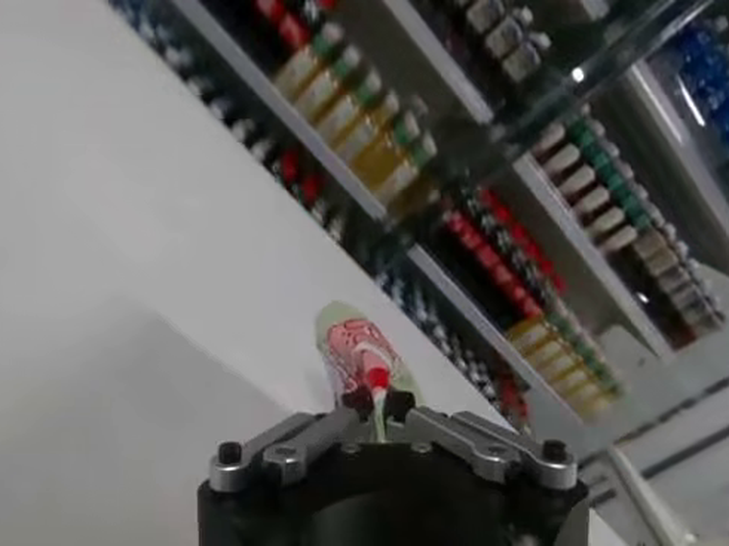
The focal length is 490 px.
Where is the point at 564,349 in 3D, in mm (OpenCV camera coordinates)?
(598, 228, 1472)

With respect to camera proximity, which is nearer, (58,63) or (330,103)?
(58,63)

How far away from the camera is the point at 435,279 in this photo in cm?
133.6

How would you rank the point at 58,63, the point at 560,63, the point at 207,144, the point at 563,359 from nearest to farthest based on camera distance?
1. the point at 58,63
2. the point at 207,144
3. the point at 560,63
4. the point at 563,359

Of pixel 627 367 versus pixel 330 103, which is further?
pixel 627 367

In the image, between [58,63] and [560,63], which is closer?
[58,63]

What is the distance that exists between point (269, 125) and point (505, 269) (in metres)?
0.790

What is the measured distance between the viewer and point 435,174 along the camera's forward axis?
122.6cm

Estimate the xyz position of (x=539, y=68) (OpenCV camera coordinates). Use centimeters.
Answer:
(42.7, -49.8, 120.2)

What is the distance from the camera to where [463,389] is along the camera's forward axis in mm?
610

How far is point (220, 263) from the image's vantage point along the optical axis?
367 mm

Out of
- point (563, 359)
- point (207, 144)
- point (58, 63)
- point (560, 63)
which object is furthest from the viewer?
point (563, 359)

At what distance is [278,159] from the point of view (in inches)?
50.76

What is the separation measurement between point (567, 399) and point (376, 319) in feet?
4.130

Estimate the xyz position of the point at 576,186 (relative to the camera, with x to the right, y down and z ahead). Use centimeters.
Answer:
(56.3, -23.0, 131.0)

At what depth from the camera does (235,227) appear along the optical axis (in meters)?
0.415

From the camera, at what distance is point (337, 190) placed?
145.6 cm

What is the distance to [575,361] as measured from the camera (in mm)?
1490

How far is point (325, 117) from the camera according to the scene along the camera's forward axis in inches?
47.53

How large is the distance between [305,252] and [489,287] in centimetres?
101.6

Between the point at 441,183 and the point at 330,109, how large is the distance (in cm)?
33.0

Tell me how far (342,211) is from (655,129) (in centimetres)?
87.8

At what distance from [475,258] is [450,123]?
38.5cm
